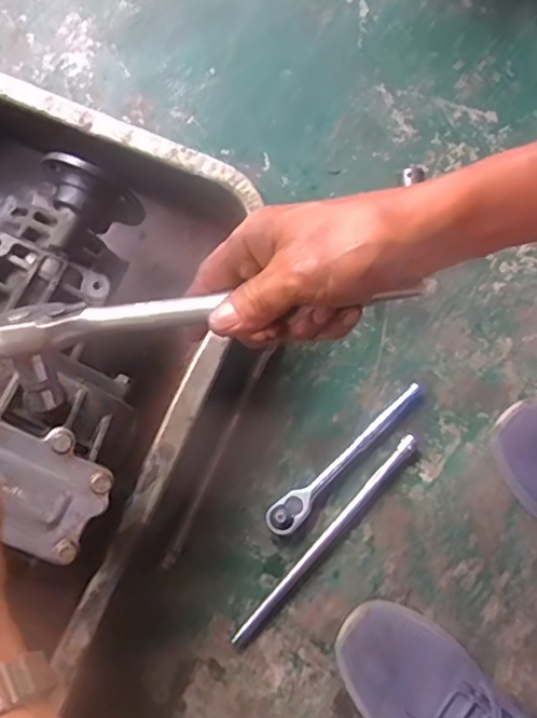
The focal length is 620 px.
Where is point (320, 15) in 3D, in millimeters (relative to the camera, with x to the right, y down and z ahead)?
(59, -393, 694)

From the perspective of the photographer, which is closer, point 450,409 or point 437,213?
point 437,213

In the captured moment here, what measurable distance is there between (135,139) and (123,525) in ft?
1.103

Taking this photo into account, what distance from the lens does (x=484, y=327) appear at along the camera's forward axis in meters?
0.636

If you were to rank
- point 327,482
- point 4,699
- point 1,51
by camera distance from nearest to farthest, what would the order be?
1. point 4,699
2. point 327,482
3. point 1,51

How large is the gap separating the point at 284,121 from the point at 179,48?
149 millimetres

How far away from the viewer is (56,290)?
506 millimetres

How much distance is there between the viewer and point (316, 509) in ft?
1.998

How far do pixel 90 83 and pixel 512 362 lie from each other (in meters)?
0.543

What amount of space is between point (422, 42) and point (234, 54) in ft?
0.690

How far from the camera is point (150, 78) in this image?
672mm

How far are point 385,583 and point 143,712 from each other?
0.814 ft

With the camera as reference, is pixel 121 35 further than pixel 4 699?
Yes

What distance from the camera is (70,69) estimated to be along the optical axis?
0.678 metres

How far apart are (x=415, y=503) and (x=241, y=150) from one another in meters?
0.406

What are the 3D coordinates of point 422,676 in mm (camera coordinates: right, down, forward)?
(127, 262, 535)

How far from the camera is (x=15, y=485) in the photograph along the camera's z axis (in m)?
0.448

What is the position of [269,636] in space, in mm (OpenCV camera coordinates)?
(-1, 252, 584)

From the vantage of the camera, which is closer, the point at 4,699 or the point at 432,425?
the point at 4,699

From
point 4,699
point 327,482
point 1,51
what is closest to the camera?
point 4,699

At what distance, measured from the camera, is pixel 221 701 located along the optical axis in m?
0.580

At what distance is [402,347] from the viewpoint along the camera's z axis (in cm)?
63.6

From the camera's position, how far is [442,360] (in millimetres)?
634
